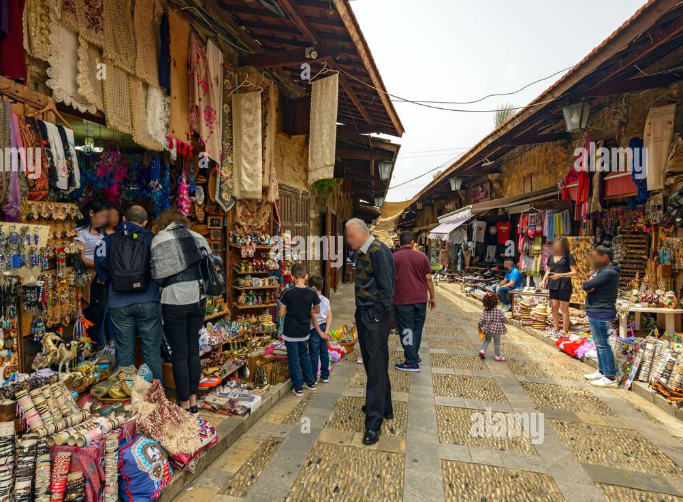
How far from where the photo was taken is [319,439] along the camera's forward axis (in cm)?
366

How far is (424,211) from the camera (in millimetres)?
26954

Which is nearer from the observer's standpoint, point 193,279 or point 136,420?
point 136,420

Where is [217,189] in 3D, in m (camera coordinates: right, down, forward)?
(-1.79, -0.87, 5.71)

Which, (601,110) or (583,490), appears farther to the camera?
(601,110)

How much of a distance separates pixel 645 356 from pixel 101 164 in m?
7.15

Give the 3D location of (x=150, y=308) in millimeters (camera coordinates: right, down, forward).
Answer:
(-1765, 533, 3556)

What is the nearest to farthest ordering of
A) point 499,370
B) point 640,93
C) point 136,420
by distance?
point 136,420 < point 499,370 < point 640,93

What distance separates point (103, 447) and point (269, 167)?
16.8 ft

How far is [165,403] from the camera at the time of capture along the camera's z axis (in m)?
3.00

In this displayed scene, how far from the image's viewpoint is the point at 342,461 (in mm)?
3275

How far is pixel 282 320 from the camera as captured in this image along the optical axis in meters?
4.87

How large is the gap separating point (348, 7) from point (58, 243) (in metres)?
4.23

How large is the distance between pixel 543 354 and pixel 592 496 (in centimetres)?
439

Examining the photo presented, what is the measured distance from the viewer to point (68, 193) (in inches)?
137

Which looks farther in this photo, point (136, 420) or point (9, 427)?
point (136, 420)

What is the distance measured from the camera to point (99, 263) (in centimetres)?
352

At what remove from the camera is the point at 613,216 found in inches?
349

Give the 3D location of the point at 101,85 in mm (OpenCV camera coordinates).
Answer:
(-2243, -1533, 3692)

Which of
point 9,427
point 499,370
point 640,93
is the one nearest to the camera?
point 9,427

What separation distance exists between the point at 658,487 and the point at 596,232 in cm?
723

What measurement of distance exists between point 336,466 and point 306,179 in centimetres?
705

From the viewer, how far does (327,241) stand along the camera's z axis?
39.5 feet
